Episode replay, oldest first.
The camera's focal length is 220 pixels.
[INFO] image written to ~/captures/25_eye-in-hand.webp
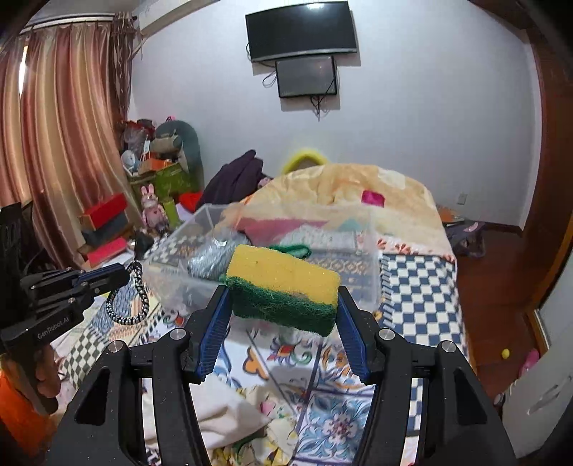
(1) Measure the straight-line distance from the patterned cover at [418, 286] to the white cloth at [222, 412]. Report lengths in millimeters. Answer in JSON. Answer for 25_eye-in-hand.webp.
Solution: {"answer_mm": 259}
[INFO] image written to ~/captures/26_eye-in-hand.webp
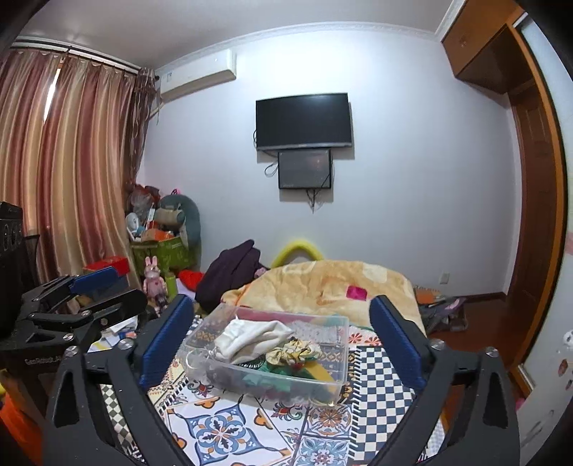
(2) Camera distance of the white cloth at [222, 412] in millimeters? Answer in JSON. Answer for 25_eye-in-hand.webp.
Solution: {"answer_mm": 122}
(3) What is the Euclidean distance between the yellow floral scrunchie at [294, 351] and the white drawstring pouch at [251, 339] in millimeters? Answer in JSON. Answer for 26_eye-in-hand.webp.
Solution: {"answer_mm": 68}
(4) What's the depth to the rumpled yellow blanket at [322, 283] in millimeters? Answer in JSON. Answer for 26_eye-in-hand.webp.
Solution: {"answer_mm": 899}
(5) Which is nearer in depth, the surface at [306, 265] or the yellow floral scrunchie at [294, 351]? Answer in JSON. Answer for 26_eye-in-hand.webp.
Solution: {"answer": "yellow floral scrunchie at [294, 351]"}
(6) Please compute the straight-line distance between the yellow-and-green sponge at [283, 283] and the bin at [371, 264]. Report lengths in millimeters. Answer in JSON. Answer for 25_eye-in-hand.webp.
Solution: {"answer_mm": 120}
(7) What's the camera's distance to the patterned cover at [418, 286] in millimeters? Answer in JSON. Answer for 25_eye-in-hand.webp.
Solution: {"answer_mm": 240}
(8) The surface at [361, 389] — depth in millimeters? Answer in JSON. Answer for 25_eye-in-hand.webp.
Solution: {"answer_mm": 157}
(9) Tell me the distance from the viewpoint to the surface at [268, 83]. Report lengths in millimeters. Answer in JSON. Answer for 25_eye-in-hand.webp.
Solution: {"answer_mm": 1314}
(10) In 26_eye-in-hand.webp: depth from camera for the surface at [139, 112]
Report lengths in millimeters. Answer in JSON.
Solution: {"answer_mm": 1701}
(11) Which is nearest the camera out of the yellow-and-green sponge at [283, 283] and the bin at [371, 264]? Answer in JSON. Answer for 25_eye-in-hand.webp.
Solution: {"answer": "yellow-and-green sponge"}
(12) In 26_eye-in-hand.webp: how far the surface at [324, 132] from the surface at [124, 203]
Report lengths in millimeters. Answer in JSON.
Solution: {"answer_mm": 1933}
